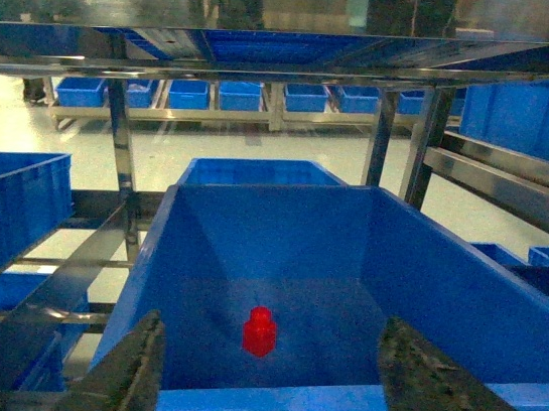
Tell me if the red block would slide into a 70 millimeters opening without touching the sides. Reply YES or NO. YES
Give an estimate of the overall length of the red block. 65 millimeters
